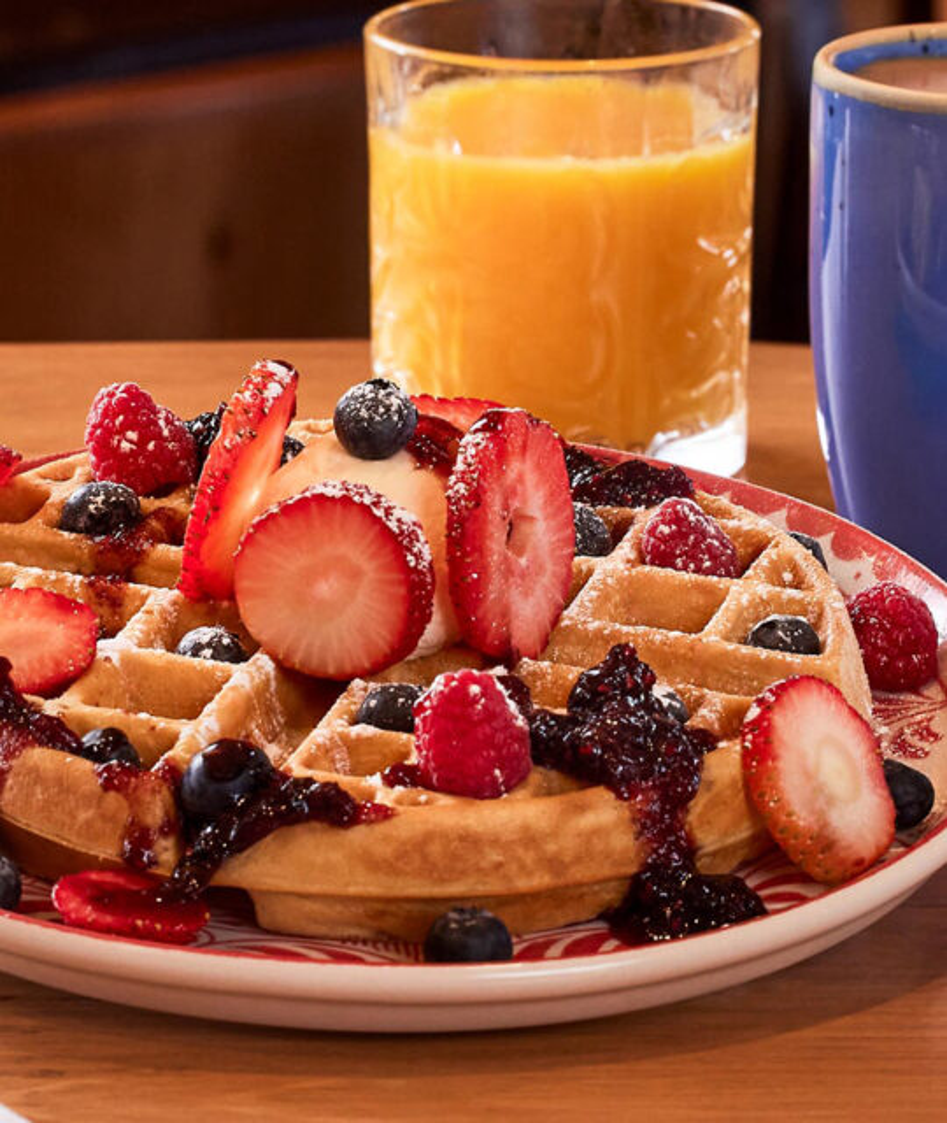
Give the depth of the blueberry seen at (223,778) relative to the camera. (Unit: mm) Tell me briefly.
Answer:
Close to 428 mm.
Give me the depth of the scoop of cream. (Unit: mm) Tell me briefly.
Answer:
About 486 mm from the camera.
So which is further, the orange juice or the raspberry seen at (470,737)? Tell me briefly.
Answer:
The farther one is the orange juice.
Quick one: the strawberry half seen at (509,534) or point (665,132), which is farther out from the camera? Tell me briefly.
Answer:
Point (665,132), it's more distant.
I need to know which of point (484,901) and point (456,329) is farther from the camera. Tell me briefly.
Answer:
Point (456,329) is further away.
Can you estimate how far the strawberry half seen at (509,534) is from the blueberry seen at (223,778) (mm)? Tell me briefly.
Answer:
Somewhere around 77 mm.
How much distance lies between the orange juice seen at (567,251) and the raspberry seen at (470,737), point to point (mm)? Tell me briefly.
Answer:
207 mm or so.
